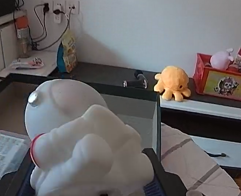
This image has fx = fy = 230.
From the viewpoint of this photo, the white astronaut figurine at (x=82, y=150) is 7.6 centimeters away.
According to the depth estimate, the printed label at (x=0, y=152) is 24.6 centimeters from the camera.
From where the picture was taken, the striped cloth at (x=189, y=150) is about 32.9 centimeters away.
